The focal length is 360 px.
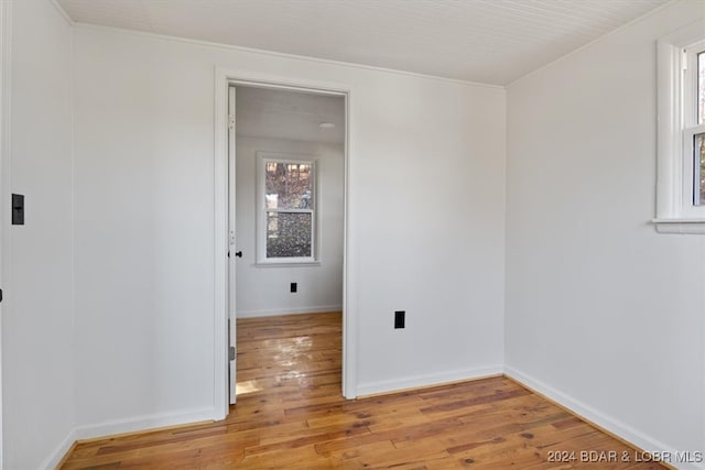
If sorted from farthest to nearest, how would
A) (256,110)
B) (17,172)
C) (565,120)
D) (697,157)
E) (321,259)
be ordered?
(321,259) > (256,110) > (565,120) > (697,157) > (17,172)

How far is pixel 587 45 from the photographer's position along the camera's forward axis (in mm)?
2145

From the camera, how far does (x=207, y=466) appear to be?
5.77 feet

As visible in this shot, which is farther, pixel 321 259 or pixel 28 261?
pixel 321 259

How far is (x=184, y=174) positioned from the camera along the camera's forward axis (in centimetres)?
210

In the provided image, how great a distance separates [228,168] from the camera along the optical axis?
221cm

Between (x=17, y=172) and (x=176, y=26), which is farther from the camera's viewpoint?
(x=176, y=26)

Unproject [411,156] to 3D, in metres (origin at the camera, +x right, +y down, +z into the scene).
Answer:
(0.43, -0.57, 2.59)

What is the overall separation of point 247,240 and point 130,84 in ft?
9.26

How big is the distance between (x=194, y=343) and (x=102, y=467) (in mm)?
681

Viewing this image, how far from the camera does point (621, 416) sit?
199 centimetres

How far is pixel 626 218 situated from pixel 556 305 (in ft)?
2.38

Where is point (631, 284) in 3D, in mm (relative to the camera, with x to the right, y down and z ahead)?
(1520, 270, 1949)

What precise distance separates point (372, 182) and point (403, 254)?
0.57 metres

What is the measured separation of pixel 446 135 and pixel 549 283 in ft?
4.18

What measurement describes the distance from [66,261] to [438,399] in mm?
2377

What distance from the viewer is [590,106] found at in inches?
84.7

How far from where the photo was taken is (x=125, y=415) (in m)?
2.03

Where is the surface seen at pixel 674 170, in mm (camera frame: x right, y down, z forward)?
(1591, -321, 1768)

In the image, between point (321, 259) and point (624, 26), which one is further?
point (321, 259)

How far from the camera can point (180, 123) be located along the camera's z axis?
2.09m

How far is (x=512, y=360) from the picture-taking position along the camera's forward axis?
9.12ft

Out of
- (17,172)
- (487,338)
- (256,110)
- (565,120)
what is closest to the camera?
(17,172)
